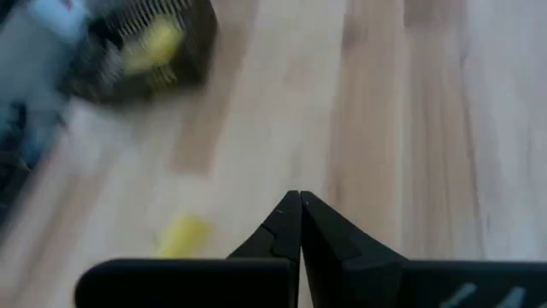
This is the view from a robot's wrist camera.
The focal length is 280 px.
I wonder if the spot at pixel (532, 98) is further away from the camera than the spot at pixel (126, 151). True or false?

False.

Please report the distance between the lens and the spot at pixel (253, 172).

~0.178m.

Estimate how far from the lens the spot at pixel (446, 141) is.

~0.139m.

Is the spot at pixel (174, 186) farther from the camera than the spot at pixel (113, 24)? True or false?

False.

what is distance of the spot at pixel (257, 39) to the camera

~0.229m.

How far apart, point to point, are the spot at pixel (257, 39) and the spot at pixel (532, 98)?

~0.182m.

